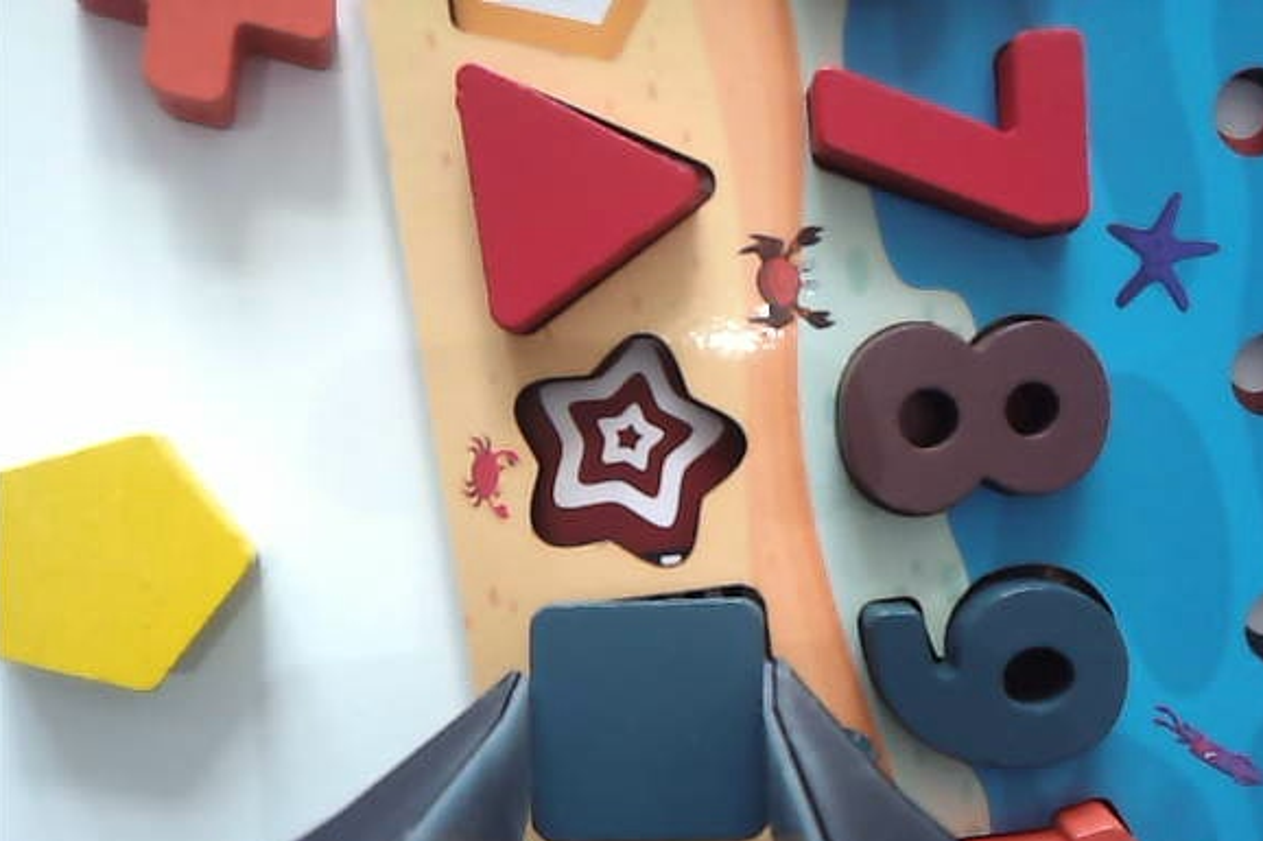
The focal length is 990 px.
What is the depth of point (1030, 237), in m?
0.14
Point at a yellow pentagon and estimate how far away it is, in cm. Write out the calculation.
Location: (121, 555)
Opposite edges: (125, 437), (125, 684)
Span in the image = 684 - 437 = 247 px
True span ≈ 3.3 cm
Depth = focal length · true span / span in the image = 990 · 3.3 / 247 = 13.2 cm
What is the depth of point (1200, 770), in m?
0.16
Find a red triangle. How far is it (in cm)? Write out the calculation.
Location: (573, 195)
Opposite edges: (500, 324), (591, 116)
Span in the image = √((591 - 500)² + (324 - 116)²) = 227 px
True span ≈ 3.1 cm
Depth = focal length · true span / span in the image = 990 · 3.1 / 227 = 13.5 cm
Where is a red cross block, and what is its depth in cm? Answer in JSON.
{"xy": [199, 42], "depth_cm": 13.1}
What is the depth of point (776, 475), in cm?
14.9
